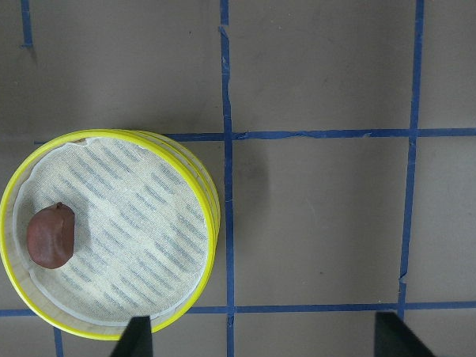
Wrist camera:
Give me the side offset to the dark reddish-brown bun at (50, 235), measured from the fingertips. I need it in mm.

Left by 198 mm.

Along the approach direction, how far is the dark reddish-brown bun at (50, 235) past the fingertips? I need it in mm.

211 mm.

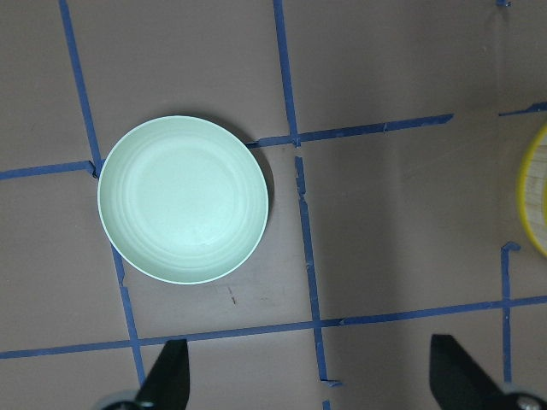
Give me the side offset to the pale green plate at (182, 211), measured from the fingertips. I need it in mm.

Left by 129 mm.

Along the approach direction, how far is the pale green plate at (182, 211) past the fingertips? I need it in mm.

327 mm.

